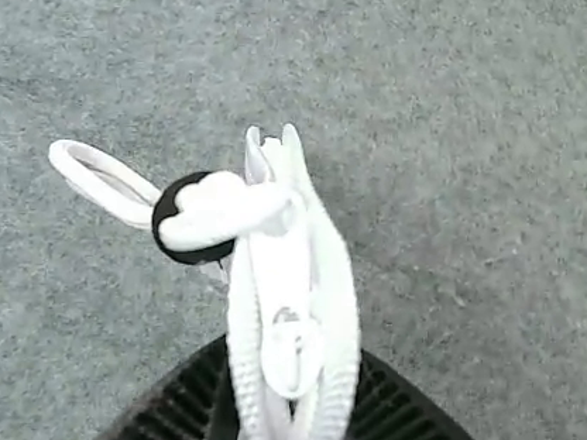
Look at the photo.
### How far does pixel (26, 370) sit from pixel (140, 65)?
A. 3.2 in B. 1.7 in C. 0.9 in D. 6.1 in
D

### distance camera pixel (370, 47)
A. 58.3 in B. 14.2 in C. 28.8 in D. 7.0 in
B

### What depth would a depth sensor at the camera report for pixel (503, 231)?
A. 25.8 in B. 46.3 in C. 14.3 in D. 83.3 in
C

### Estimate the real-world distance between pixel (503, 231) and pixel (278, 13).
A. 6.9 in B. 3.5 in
A

